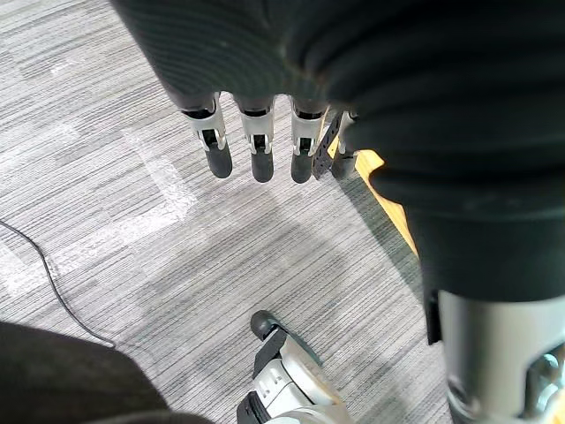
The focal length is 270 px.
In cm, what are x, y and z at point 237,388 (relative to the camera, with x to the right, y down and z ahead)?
(-10.6, 32.9, 52.3)

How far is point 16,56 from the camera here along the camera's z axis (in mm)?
627

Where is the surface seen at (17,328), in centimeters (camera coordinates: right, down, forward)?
(-7.5, 2.9, 7.1)

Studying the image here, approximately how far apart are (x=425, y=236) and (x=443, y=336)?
30mm

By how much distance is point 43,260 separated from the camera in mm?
540

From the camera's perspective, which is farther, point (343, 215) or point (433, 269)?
point (343, 215)

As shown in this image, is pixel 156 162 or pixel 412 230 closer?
pixel 412 230

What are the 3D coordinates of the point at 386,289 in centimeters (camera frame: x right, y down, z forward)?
(21.9, 15.7, 61.0)

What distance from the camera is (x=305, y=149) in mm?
170

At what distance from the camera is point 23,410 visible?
0.058m

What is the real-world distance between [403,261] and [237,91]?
0.631 meters

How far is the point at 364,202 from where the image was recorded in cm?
65.7

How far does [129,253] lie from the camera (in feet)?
1.827

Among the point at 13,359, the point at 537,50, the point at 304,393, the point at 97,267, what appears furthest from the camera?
the point at 97,267

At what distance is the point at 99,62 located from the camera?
2.147 ft

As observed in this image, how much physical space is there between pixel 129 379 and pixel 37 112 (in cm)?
80.3

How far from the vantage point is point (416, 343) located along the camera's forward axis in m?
0.591

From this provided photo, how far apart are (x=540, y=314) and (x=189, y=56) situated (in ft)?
0.345

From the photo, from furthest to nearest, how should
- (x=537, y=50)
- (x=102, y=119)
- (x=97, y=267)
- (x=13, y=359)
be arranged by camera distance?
(x=102, y=119)
(x=97, y=267)
(x=13, y=359)
(x=537, y=50)

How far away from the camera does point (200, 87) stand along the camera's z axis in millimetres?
86

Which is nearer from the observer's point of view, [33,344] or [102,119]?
[33,344]

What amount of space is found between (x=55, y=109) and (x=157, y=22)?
78.0 centimetres

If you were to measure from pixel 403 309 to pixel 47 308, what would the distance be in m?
0.733
